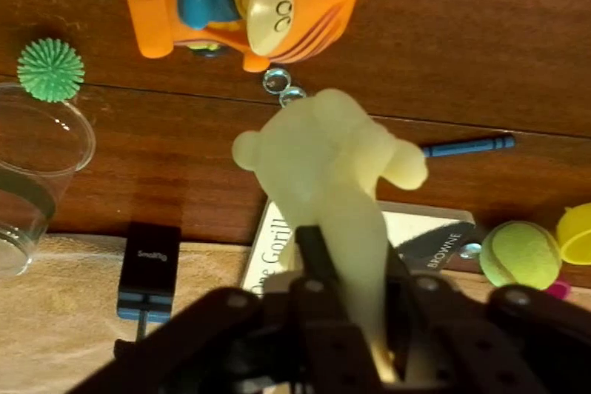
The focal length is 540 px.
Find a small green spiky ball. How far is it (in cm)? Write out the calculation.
Pixel: (51, 72)
Edge pixels: (29, 92), (72, 48)
Size in the image = √((72 − 29)² + (92 − 48)²) = 62 px
Real size ≈ 3.7 cm
Distance = focal length × real size / size in the image = 540 × 3.7 / 62 = 32.2 cm
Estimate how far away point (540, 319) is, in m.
0.113
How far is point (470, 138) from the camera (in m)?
0.400
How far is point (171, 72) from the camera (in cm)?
35.9
